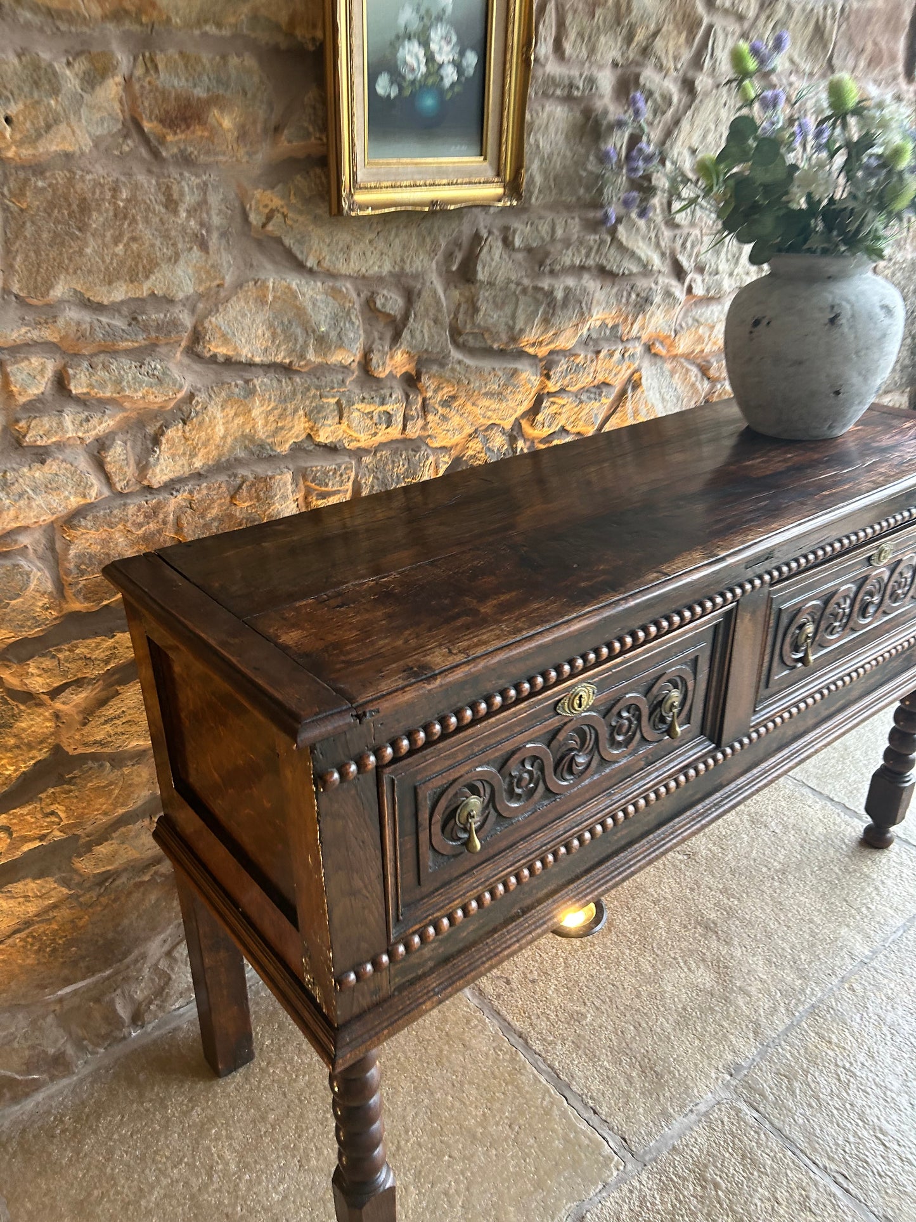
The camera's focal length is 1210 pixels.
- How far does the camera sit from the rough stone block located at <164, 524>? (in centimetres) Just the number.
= 183.0
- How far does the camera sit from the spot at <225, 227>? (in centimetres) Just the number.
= 173.4
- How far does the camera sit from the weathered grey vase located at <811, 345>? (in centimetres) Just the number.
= 197.1
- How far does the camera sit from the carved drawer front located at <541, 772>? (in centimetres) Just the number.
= 158.7
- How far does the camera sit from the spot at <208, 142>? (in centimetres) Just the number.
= 167.7
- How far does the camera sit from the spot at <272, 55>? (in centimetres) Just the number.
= 168.5
